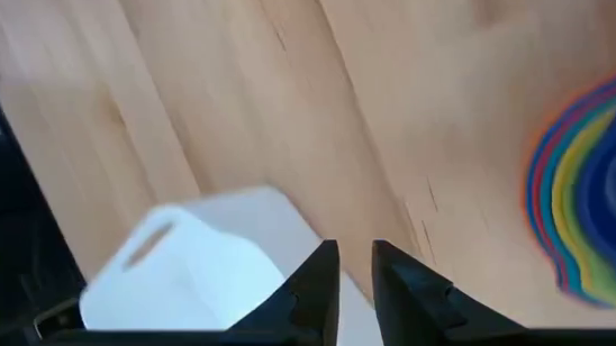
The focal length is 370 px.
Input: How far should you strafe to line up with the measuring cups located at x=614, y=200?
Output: Right 3.2 in.
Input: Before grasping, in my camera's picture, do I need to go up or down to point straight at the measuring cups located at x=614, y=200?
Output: Up.
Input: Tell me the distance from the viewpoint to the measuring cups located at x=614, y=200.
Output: 4.5 in.
